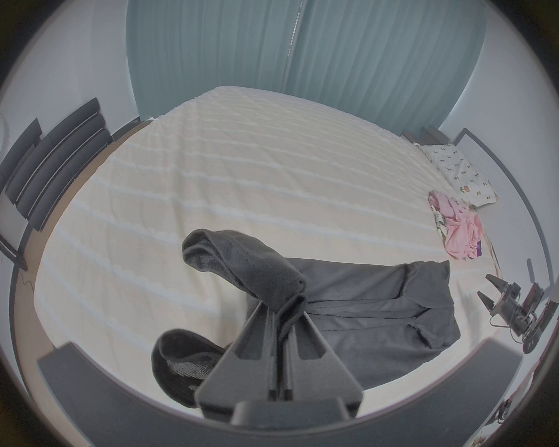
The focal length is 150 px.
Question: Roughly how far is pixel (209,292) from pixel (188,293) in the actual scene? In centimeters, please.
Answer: Straight line: 2.8 cm.

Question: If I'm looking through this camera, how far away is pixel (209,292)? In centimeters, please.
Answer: It's about 17.6 cm away.

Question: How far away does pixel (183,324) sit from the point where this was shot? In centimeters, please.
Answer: I'd estimate 14.7 cm.

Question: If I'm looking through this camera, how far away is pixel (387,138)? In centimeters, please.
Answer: Somewhere near 75.2 cm.

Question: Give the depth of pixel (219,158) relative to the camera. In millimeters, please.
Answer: Looks like 327 mm.

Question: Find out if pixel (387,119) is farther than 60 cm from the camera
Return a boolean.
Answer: true

